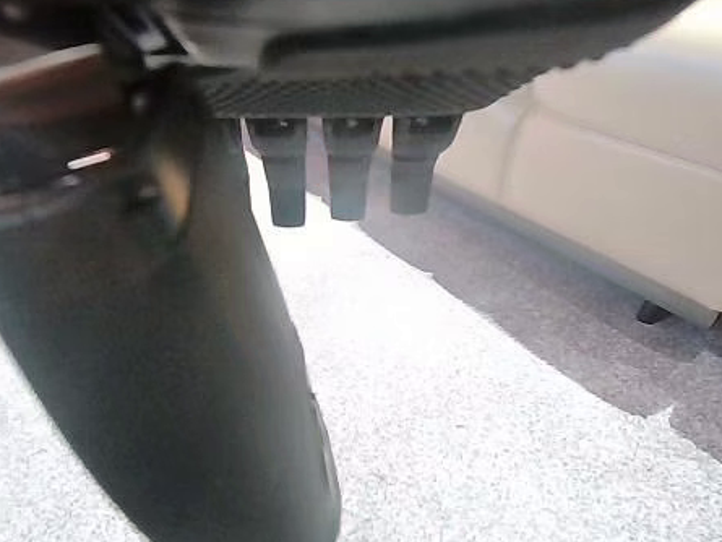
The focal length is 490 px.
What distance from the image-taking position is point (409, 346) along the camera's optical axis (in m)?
0.64

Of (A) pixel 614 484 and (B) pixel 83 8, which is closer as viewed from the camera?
(B) pixel 83 8

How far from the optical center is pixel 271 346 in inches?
3.01

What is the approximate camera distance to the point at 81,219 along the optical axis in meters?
0.05

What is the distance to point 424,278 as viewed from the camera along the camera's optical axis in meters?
0.75

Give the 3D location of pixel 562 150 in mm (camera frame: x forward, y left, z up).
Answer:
(605, -235, 144)

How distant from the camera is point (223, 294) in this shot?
0.220ft

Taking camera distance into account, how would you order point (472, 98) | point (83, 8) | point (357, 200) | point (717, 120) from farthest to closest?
point (717, 120), point (357, 200), point (472, 98), point (83, 8)

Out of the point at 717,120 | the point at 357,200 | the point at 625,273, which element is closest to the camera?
the point at 357,200

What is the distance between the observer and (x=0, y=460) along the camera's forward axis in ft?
1.64

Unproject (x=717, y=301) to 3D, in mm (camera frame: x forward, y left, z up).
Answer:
(553, -365, -30)

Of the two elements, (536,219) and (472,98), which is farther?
(536,219)

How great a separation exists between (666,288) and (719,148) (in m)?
0.17

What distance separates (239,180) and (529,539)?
47.9cm

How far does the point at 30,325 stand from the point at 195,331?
21mm

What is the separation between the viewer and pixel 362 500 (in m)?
0.47

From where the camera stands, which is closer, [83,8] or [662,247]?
[83,8]

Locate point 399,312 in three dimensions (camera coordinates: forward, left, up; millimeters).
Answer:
(687, -51, -56)

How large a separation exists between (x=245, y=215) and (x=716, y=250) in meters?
0.59

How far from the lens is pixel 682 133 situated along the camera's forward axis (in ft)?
1.66

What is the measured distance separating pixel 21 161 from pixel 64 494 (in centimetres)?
54.5

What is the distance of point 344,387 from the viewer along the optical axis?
0.58 metres
